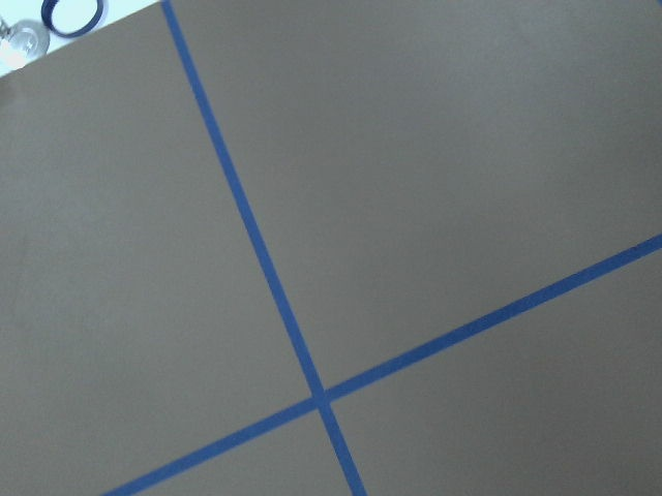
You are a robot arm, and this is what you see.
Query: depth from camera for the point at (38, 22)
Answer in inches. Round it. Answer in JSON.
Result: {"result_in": 24}
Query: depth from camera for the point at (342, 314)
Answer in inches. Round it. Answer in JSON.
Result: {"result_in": 15}
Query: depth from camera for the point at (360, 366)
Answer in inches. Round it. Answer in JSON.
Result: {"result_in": 15}
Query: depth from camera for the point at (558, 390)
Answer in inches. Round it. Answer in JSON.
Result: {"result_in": 14}
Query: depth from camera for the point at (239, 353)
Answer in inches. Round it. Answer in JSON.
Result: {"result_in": 16}
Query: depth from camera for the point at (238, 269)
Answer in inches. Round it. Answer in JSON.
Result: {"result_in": 16}
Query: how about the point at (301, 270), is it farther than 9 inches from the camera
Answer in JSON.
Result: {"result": true}
